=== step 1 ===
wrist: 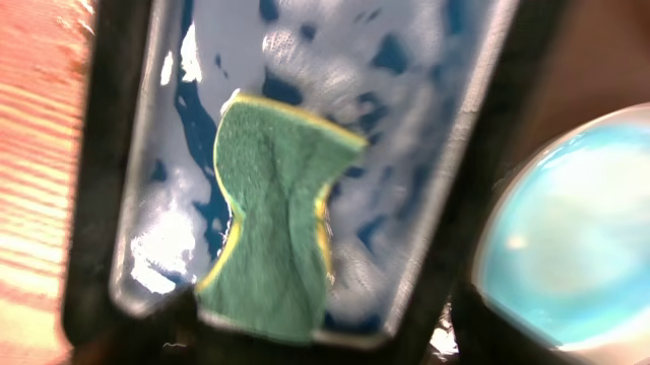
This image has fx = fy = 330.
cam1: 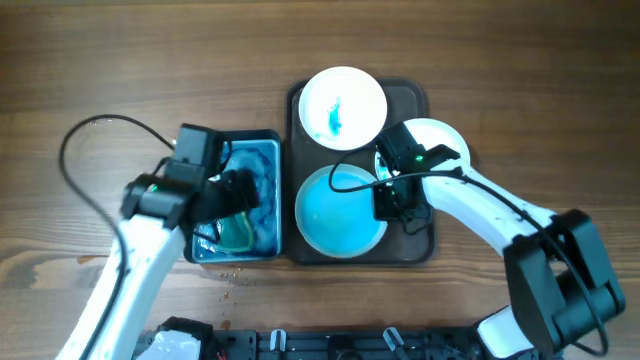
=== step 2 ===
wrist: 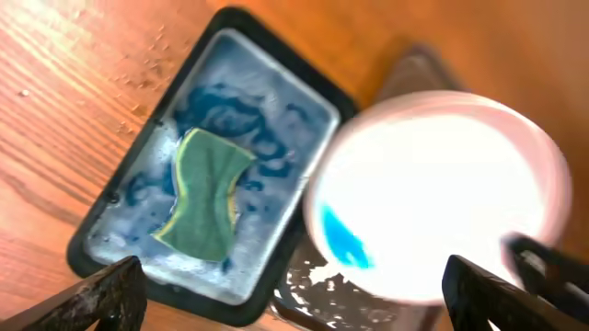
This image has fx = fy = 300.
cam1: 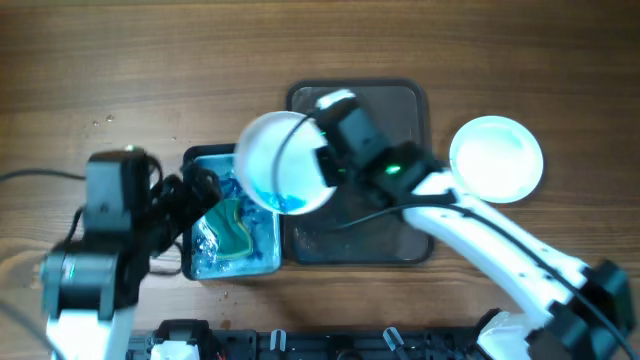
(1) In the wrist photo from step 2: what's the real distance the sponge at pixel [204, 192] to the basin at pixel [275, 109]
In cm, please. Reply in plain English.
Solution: The distance of the sponge at pixel [204, 192] from the basin at pixel [275, 109] is about 11.9 cm.
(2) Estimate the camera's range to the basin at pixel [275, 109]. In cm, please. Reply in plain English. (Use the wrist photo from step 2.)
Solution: In camera coordinates, the basin at pixel [275, 109] has a depth of 33.3 cm.
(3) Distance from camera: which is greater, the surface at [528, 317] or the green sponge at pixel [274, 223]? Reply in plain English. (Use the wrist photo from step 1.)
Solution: Between the surface at [528, 317] and the green sponge at pixel [274, 223], the one lying at greater depth is the surface at [528, 317].
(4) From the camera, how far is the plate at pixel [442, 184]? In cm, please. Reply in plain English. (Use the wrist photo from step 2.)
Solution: The picture puts the plate at pixel [442, 184] at a depth of 23.9 cm.
